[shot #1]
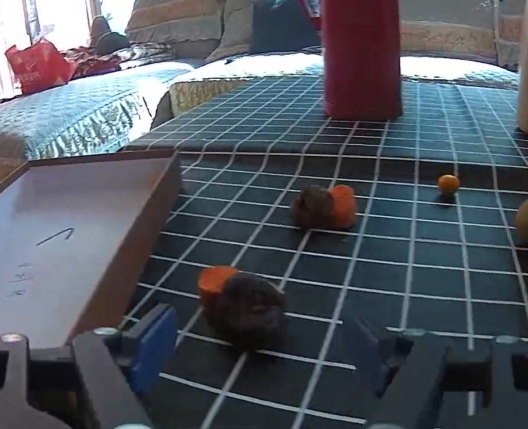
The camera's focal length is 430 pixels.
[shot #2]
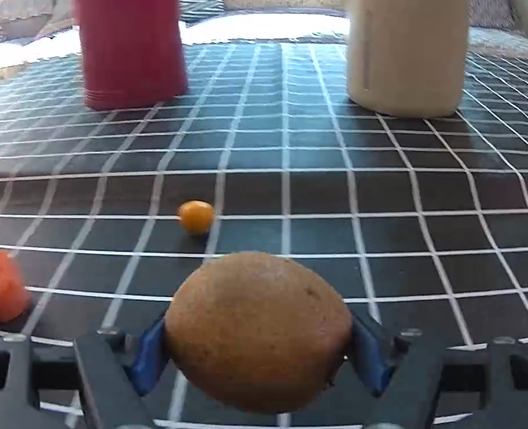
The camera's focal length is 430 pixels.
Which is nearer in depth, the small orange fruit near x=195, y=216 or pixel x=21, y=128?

small orange fruit near x=195, y=216

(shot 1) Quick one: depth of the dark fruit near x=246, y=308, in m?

0.255

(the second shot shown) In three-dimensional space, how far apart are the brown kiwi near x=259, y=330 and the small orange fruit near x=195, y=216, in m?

0.171

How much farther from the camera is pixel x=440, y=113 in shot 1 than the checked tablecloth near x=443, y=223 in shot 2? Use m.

0.382

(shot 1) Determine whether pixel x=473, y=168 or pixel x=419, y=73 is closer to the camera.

pixel x=473, y=168

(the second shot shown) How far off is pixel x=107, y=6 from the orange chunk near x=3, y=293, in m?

0.334

